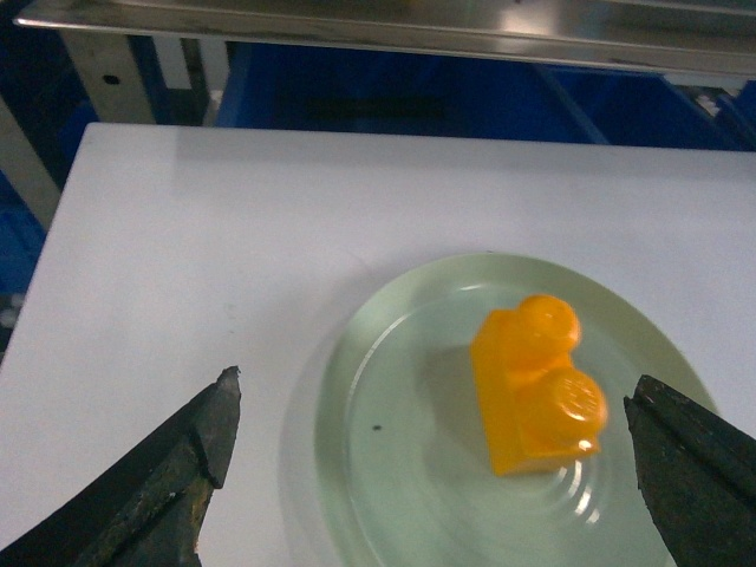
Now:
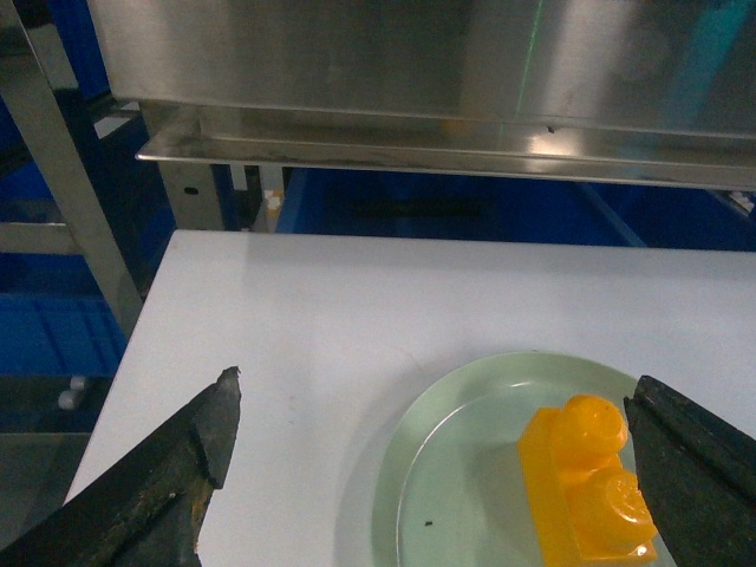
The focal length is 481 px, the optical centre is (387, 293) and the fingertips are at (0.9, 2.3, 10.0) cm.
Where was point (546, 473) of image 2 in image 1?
[497, 375]
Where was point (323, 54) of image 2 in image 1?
out of view
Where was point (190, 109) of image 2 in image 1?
out of view
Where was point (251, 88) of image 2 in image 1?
out of view
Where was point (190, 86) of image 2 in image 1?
out of view
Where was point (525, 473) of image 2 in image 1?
[476, 375]
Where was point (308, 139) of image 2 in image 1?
[238, 8]
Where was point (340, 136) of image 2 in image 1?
[278, 6]
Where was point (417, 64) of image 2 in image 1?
out of view
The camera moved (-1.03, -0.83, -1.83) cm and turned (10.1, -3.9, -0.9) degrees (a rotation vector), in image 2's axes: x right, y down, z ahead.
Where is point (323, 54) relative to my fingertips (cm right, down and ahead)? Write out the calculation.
Match in image 1: out of view, so can't triangulate
Depth ≈ 22.3 cm
Right of the camera = (x − centre x) × depth ÷ focal length = (323 − 387) × 22.3 ÷ 481 = -3.0 cm
Down from the camera = (y − centre y) × depth ÷ focal length = (54 − 293) × 22.3 ÷ 481 = -11.1 cm
From the fingertips = (right, down, depth) − fingertips = (-3.0, -11.1, 22.3) − (0.9, 2.3, 10.0) = (-3.9, -13.4, 12.3) cm
Between the fingers? no
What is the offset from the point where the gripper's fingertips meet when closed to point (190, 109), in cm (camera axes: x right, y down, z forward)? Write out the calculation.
Match in image 1: out of view, so can't triangulate
Depth ≈ 25.6 cm
Right of the camera = (x − centre x) × depth ÷ focal length = (190 − 387) × 25.6 ÷ 481 = -10.5 cm
Down from the camera = (y − centre y) × depth ÷ focal length = (109 − 293) × 25.6 ÷ 481 = -9.8 cm
From the fingertips = (right, down, depth) − fingertips = (-10.5, -9.8, 25.6) − (0.9, 2.3, 10.0) = (-11.4, -12.1, 15.6) cm
Between the fingers? no
